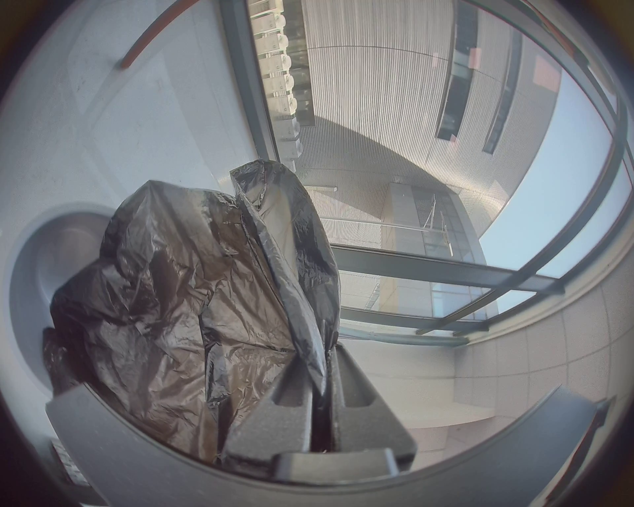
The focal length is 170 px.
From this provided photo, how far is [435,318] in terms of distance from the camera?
7.200ft

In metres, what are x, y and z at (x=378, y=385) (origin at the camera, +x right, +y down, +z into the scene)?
(1.113, 2.348, 2.496)

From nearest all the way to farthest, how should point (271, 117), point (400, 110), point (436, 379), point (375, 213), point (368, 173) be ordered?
1. point (400, 110)
2. point (271, 117)
3. point (368, 173)
4. point (375, 213)
5. point (436, 379)

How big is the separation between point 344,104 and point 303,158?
31.4 cm

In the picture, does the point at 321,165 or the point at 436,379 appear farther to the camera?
the point at 436,379

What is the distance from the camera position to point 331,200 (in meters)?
0.951

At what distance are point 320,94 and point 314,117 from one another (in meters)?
0.097

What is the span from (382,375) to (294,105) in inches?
146.46

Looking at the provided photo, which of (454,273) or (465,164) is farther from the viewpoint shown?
(454,273)

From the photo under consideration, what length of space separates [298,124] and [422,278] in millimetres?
1175

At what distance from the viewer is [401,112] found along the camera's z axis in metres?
0.501

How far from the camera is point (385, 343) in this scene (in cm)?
291.0

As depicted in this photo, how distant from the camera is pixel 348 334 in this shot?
2.883 metres

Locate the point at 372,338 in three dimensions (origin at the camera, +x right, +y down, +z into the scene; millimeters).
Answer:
(1017, 1535, 2838)

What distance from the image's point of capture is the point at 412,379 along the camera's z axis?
2475mm

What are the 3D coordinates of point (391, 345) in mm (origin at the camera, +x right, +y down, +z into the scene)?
(1426, 1738, 2876)

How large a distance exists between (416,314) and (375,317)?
24.62 inches

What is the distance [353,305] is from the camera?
90.50 inches

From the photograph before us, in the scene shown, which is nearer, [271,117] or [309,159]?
[271,117]

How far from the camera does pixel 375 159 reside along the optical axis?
697mm

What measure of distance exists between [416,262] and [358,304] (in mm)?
1301

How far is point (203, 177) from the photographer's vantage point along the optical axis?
0.444 metres

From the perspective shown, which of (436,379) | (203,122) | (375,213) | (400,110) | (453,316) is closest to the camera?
(203,122)
